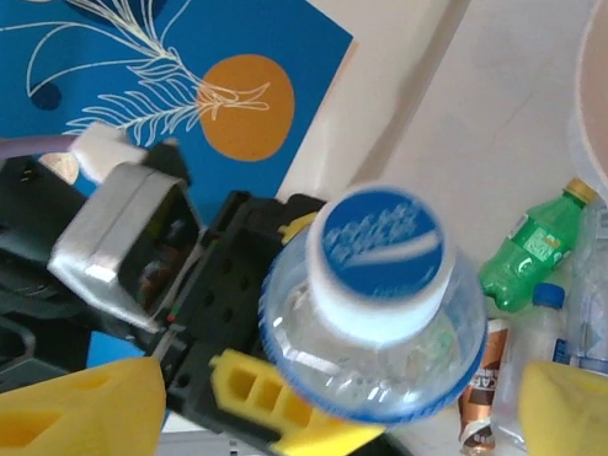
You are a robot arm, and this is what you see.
Only counting the approach direction, the small bottle seen at (601, 258) is forward of the fingertip plane by 324 mm.
Distance from the fingertips to the blue-capped bottle seen at (341, 350): 27 mm.
